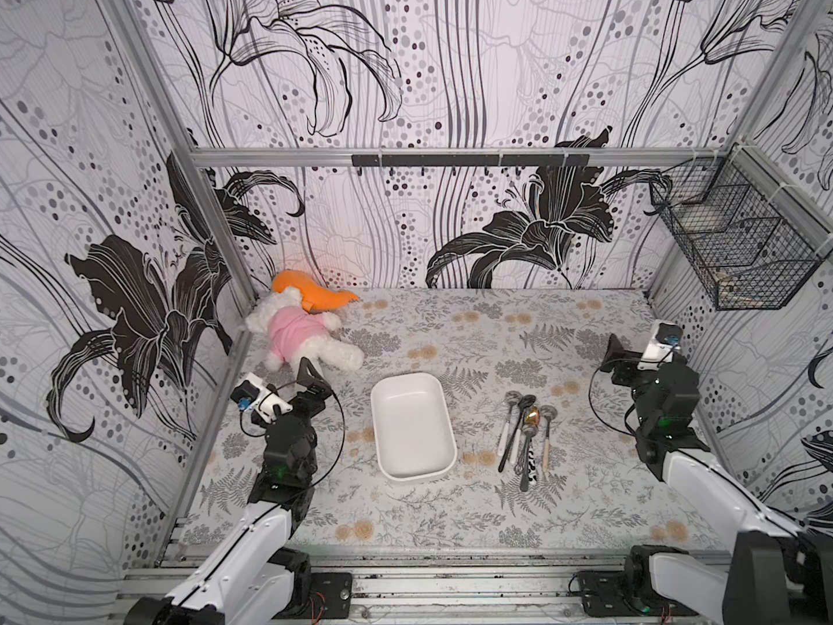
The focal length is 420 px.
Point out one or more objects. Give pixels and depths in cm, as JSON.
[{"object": "black bar on rail", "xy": [375, 160], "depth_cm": 92.7}, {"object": "black wire basket", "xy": [743, 235], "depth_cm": 90.0}, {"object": "orange plush toy", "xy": [314, 295], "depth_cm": 117.4}]
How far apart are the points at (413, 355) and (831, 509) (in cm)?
85.5
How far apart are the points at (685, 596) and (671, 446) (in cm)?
19.4
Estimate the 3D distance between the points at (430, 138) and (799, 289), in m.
0.765
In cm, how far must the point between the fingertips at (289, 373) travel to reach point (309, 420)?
11.2
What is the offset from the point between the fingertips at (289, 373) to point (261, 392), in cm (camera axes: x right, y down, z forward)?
-0.4, 1.8, -12.1
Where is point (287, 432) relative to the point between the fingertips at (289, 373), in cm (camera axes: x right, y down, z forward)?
6.1, 6.8, -18.8
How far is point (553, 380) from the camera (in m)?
1.050
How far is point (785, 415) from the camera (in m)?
0.814
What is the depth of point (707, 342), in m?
1.048
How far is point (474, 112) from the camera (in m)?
0.889
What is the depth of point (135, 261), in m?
0.789
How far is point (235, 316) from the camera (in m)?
1.214
